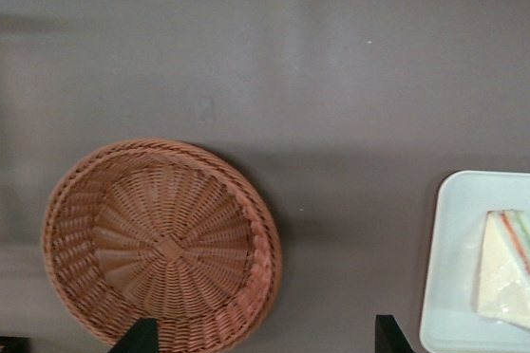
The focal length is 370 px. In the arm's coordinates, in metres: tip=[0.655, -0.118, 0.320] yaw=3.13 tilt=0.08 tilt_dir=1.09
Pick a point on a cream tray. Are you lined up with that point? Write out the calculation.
Cream tray: at (450, 267)
Spot straight below the gripper: (289, 168)
Offset right in the image ~ 0.217 m
Offset up in the image ~ -0.135 m
Image right, in the arm's axes = (cos(yaw), sin(yaw)) = (cos(3.13), sin(3.13)) = (-1.000, 0.012)
Image up, in the arm's axes = (-sin(yaw), cos(yaw)) = (-0.012, -1.000)
Move = offset right * image right + offset up * image up = 0.217 * (-1.000, 0.012) + (-0.135) * (-0.012, -1.000) = (-0.215, 0.138) m
Target = tip + move = (0.655, -0.118) + (-0.215, 0.138) = (0.440, 0.020) m
Length of the move = sqrt((-0.215)**2 + 0.138**2) = 0.255 m
Lined up (within 0.02 m)? 0.255 >= 0.02, so no
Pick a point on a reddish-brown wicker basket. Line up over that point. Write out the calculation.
Reddish-brown wicker basket: at (160, 248)
Spot straight below the gripper: (289, 168)
Offset right in the image ~ -0.174 m
Offset up in the image ~ -0.105 m
Image right, in the arm's axes = (cos(yaw), sin(yaw)) = (cos(3.13), sin(3.13)) = (-1.000, 0.012)
Image up, in the arm's axes = (-sin(yaw), cos(yaw)) = (-0.012, -1.000)
Move = offset right * image right + offset up * image up = -0.174 * (-1.000, 0.012) + (-0.105) * (-0.012, -1.000) = (0.175, 0.103) m
Target = tip + move = (0.655, -0.118) + (0.175, 0.103) = (0.830, -0.015) m
Length of the move = sqrt(0.175**2 + 0.103**2) = 0.203 m
Lined up to begin with (within 0.02 m)? 0.203 >= 0.02, so no
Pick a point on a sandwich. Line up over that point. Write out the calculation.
Sandwich: at (520, 271)
Spot straight below the gripper: (289, 168)
Offset right in the image ~ 0.270 m
Offset up in the image ~ -0.111 m
Image right, in the arm's axes = (cos(yaw), sin(yaw)) = (cos(3.13), sin(3.13)) = (-1.000, 0.012)
Image up, in the arm's axes = (-sin(yaw), cos(yaw)) = (-0.012, -1.000)
Move = offset right * image right + offset up * image up = 0.270 * (-1.000, 0.012) + (-0.111) * (-0.012, -1.000) = (-0.269, 0.114) m
Target = tip + move = (0.655, -0.118) + (-0.269, 0.114) = (0.386, -0.004) m
Length of the move = sqrt((-0.269)**2 + 0.114**2) = 0.292 m
Lined up to begin with (within 0.02 m)? 0.292 >= 0.02, so no
